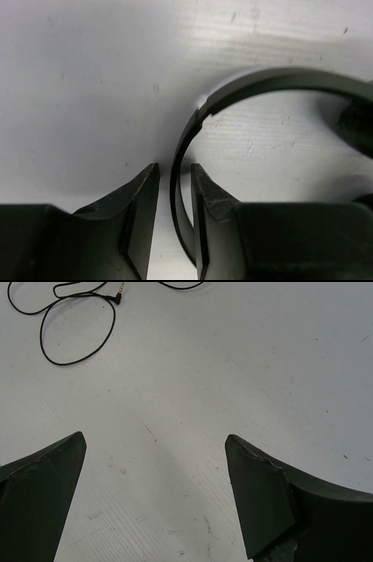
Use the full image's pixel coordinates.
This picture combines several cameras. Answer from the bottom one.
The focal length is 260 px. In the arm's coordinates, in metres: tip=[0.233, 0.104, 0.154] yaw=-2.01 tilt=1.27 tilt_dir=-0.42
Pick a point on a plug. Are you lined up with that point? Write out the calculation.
Plug: pixel (119, 292)
Spot straight below the gripper: (165, 476)
Gap right in the picture: about -0.065 m
Gap up in the picture: about 0.247 m
Picture right, in the arm's axes = (cos(yaw), sin(yaw)) = (cos(-2.01), sin(-2.01)) = (-0.425, -0.905)
Picture up, in the arm's axes = (-sin(yaw), cos(yaw)) = (0.905, -0.425)
Move = gap right * picture right + gap up * picture up = -0.065 * (-0.425, -0.905) + 0.247 * (0.905, -0.425) = (0.251, -0.046) m
Goal = tip + move = (0.233, 0.104) + (0.251, -0.046) = (0.484, 0.058) m
Distance to move = sqrt(0.251^2 + (-0.046)^2) = 0.255 m
Lined up (within 0.02 m)? 0.255 >= 0.02, so no
